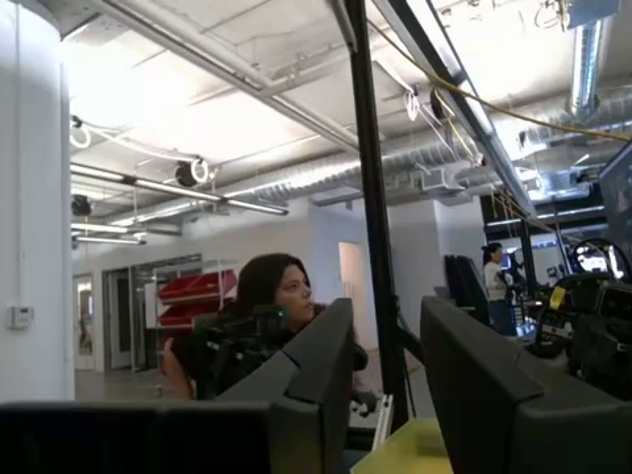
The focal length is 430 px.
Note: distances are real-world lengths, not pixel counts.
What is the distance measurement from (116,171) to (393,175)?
9.935 feet

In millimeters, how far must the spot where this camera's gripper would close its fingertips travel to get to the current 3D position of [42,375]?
2582

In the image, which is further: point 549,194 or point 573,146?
point 549,194

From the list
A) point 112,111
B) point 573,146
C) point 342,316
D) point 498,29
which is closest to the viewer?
point 342,316

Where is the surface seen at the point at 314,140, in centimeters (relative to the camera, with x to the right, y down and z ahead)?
(-0.8, -100.4, 446.4)

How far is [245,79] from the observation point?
3.104 m

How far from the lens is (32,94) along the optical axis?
91.67 inches

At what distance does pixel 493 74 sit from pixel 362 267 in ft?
10.633

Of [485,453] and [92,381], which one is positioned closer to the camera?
[485,453]

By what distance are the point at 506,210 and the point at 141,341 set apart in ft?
16.042

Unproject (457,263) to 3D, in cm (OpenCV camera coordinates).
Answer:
(143.8, 27.3, 421.9)

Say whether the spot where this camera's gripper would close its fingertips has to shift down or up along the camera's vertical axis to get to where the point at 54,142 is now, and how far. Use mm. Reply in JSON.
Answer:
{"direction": "up", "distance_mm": 526}

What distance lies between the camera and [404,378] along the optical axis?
783mm

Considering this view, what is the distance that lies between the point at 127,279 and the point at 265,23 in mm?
4095

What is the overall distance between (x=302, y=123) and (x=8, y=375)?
2.660 m

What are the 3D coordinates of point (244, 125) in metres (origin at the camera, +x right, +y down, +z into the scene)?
(-0.656, -1.035, 4.049)

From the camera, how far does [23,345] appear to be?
213.8 cm

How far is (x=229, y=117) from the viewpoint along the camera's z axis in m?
3.893

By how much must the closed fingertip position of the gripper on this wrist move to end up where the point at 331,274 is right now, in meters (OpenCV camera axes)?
(0.201, 0.490, 5.691)

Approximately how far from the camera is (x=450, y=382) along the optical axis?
0.269ft

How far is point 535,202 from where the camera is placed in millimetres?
5035

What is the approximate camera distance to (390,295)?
80.8 cm

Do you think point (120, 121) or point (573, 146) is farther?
point (573, 146)

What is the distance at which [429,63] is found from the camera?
2550 mm

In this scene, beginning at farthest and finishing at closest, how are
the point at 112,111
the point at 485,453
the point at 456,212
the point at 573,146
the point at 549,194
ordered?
1. the point at 456,212
2. the point at 549,194
3. the point at 573,146
4. the point at 112,111
5. the point at 485,453

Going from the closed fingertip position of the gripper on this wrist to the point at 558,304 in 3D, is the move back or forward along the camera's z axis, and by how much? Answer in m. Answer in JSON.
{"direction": "forward", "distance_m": 0.459}

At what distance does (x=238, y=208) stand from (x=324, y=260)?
1.334m
